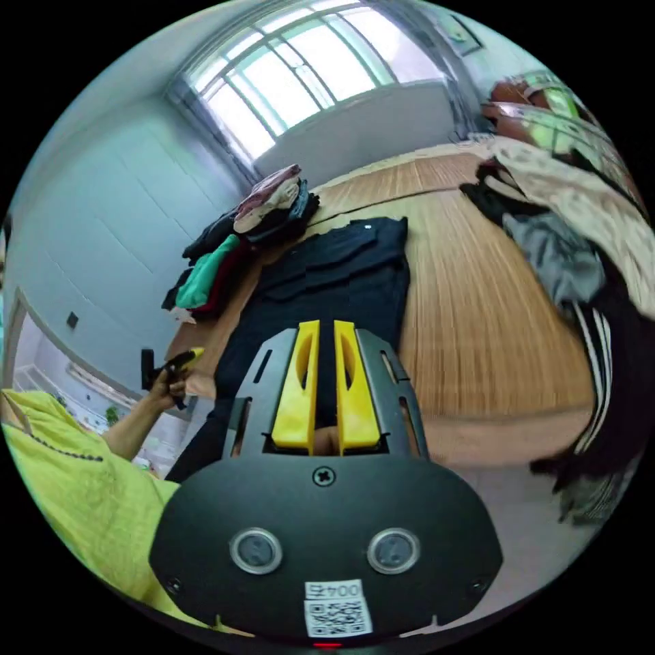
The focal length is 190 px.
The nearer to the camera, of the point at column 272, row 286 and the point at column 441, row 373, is the point at column 441, row 373.
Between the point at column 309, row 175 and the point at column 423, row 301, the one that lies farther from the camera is the point at column 309, row 175.
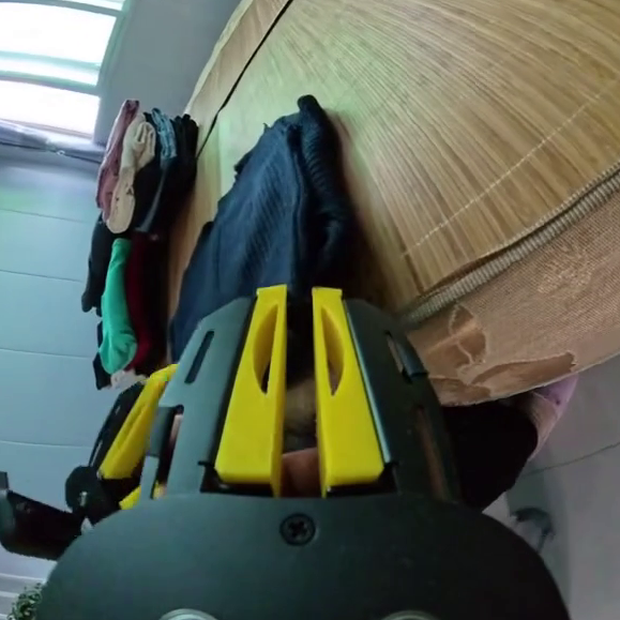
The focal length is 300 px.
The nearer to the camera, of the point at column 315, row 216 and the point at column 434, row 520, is the point at column 434, row 520.
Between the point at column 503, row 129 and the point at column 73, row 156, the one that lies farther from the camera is the point at column 73, row 156.
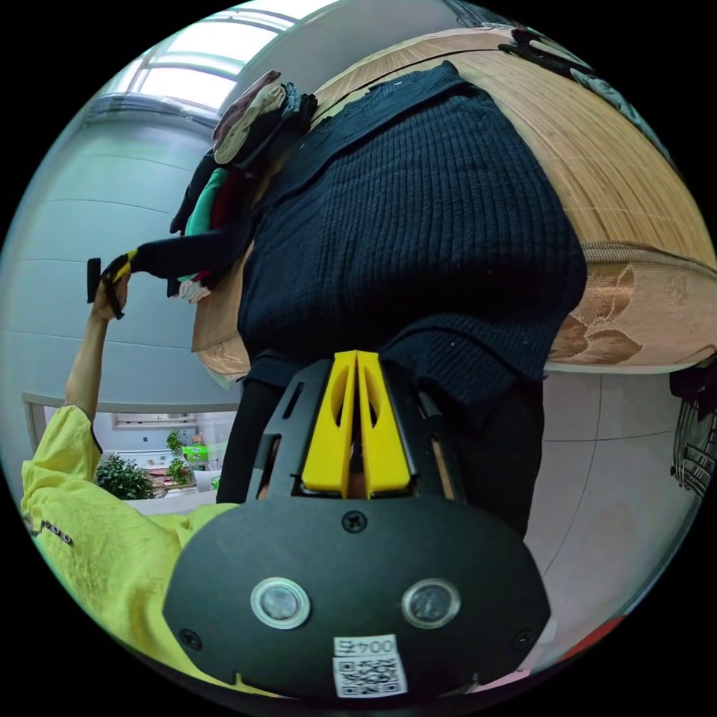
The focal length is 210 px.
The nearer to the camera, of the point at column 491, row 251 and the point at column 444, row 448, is the point at column 444, row 448.
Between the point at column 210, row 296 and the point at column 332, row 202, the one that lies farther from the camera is the point at column 210, row 296.
